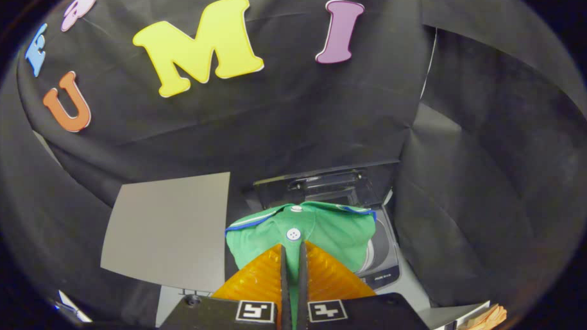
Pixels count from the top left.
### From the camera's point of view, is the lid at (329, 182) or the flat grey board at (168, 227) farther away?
lid

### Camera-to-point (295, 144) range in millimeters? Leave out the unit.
949

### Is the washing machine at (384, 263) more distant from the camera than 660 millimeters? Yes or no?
No.

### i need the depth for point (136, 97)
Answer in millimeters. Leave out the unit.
535

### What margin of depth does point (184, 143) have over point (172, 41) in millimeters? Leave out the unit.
366

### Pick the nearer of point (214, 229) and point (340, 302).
point (340, 302)

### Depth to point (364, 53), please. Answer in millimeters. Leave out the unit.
565

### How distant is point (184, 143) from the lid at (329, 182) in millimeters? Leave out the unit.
633

